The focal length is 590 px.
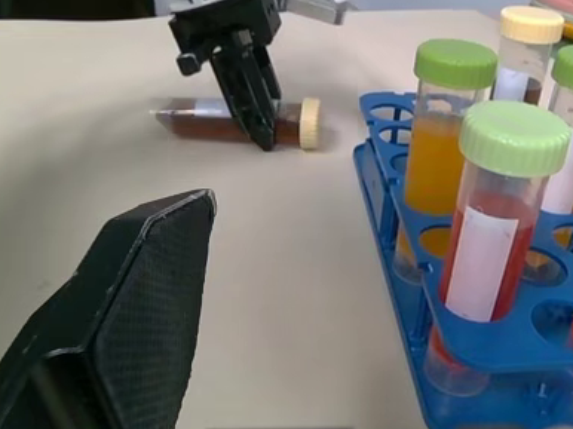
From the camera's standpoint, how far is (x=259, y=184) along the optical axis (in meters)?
0.360

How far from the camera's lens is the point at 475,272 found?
0.184 m

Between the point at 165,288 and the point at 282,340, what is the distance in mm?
176

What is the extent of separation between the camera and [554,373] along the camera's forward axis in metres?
0.194

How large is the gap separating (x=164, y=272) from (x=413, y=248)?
16.4cm

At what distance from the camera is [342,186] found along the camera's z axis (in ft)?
1.176

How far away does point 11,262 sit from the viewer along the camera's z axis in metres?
0.299

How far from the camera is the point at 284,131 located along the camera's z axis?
39.4 centimetres

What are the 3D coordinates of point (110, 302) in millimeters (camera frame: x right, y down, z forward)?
(-19, 10, 68)

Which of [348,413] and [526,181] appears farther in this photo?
[348,413]

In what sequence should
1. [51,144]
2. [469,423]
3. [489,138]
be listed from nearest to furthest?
[489,138], [469,423], [51,144]

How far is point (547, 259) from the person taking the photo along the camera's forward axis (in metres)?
0.228

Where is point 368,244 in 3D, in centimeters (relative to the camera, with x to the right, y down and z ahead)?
(4.4, 1.5, 30.9)

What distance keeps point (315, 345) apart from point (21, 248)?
0.527ft

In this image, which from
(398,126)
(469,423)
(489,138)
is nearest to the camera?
(489,138)

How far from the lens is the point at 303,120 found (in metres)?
0.386

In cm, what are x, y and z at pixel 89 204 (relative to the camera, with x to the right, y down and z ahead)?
(-11.0, -0.6, 34.5)

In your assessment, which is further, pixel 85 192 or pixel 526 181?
pixel 85 192

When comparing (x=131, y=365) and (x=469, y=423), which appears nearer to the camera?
(x=131, y=365)

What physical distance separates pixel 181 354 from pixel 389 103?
0.976 feet

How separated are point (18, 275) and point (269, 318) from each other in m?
0.122

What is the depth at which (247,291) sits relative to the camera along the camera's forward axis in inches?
10.93

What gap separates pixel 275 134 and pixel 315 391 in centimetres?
20.7
